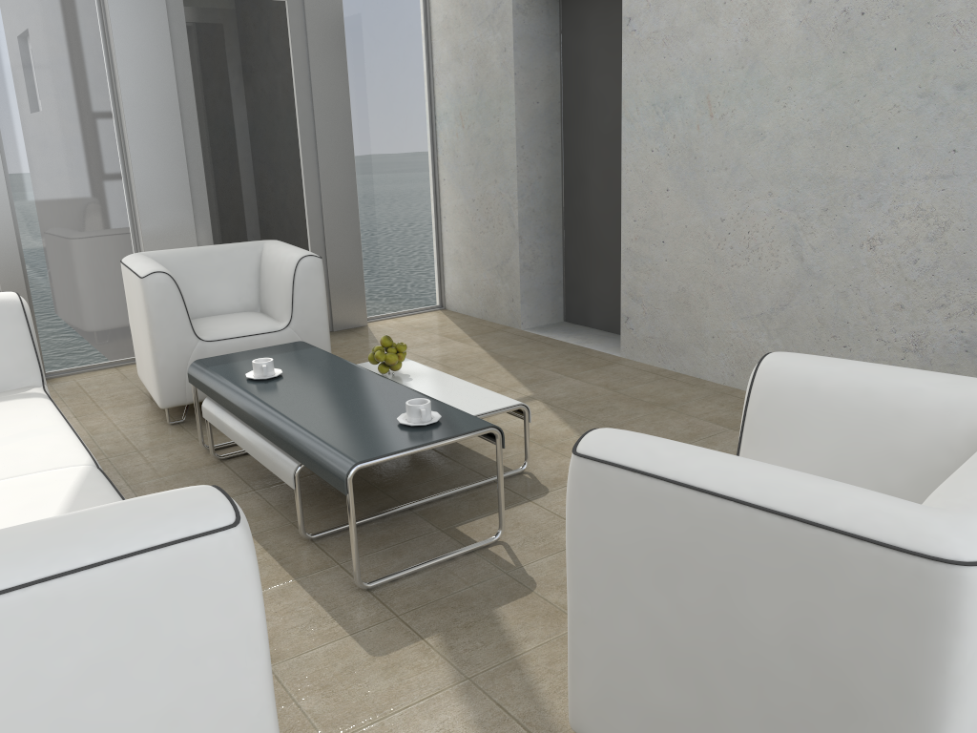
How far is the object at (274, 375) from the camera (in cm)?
311.4
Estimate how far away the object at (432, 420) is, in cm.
256.8
